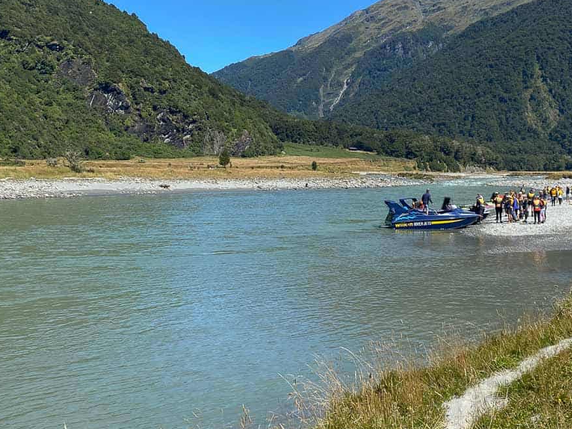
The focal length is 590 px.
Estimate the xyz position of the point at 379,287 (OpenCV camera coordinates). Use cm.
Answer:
(367, 281, 2303)

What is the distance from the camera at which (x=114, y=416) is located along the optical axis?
11710 mm

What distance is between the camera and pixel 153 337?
55.9ft

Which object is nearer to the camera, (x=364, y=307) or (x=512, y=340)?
(x=512, y=340)

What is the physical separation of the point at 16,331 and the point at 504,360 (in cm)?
1391

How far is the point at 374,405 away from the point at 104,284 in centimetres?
1808

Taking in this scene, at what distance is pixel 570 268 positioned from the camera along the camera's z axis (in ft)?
83.8

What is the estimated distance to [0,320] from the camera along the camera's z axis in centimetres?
1899

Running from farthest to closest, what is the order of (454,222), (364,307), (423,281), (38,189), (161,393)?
(38,189) > (454,222) > (423,281) > (364,307) > (161,393)

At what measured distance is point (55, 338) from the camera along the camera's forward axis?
17.1 meters

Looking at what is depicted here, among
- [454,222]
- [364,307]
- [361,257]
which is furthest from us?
[454,222]

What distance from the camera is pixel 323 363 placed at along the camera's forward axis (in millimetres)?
13812

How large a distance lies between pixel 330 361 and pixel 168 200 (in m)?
61.7

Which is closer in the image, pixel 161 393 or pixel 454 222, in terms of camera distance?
pixel 161 393

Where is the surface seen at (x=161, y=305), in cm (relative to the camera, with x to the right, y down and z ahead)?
(-416, 305, 2083)

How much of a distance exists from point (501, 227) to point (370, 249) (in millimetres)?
14249

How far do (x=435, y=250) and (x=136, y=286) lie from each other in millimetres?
16848

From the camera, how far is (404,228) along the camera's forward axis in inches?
1681

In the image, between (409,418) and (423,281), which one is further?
(423,281)

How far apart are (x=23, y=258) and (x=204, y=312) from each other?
14.9 metres

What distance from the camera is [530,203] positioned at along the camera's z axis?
4687cm

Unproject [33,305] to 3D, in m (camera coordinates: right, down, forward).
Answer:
(-8.39, 2.97, 20.96)

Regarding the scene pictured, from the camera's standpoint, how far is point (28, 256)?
3114 centimetres
